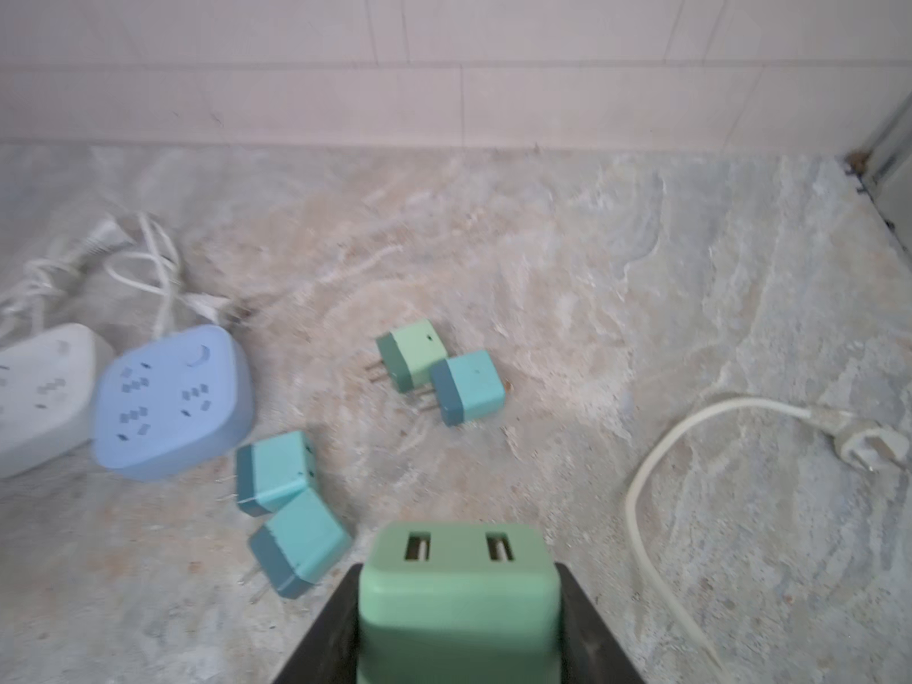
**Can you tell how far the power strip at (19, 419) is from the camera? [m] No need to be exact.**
0.28 m, roughly.

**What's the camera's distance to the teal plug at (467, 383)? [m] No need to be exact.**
I'd say 0.27 m.

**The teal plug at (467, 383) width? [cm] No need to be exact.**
I'd estimate 5 cm.

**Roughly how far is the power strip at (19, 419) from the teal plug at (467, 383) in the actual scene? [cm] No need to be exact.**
Looks like 32 cm.

